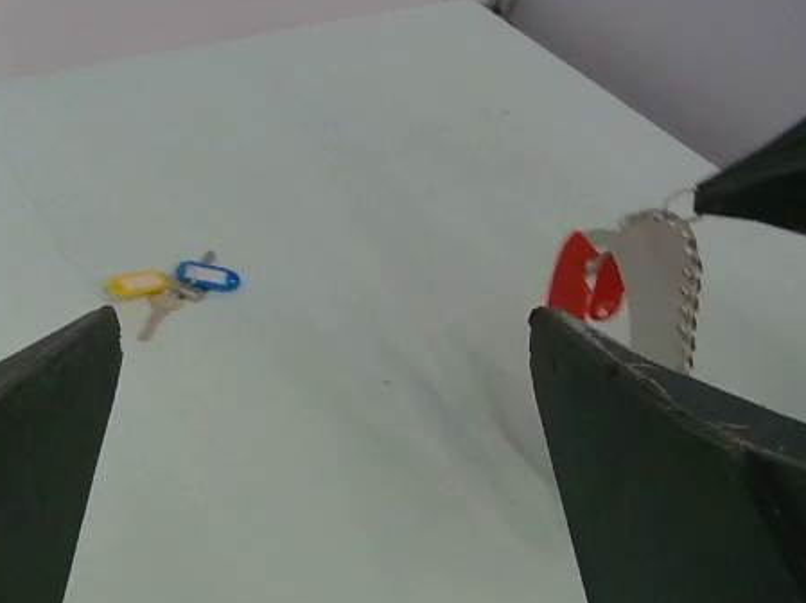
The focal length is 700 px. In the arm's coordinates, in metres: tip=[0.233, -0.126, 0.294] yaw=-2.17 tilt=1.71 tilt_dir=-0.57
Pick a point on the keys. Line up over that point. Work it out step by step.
Keys: pixel (176, 291)
Going straight down, the gripper lands: below the picture
Error right in the picture ≈ -0.065 m
Error up in the picture ≈ 0.257 m
Picture right, in the arm's axes = (cos(yaw), sin(yaw)) = (cos(-2.17), sin(-2.17)) = (-0.564, -0.826)
Picture up, in the arm's axes = (-sin(yaw), cos(yaw)) = (0.826, -0.564)
Move = error right · picture right + error up · picture up = -0.065 · (-0.564, -0.826) + 0.257 · (0.826, -0.564) = (0.249, -0.091) m
Target = tip + move = (0.233, -0.126) + (0.249, -0.091) = (0.482, -0.217) m
Length of the move = √(0.249² + (-0.091)²) = 0.265 m
Lined up to begin with (within 0.02 m)? 0.265 ≥ 0.02, so no
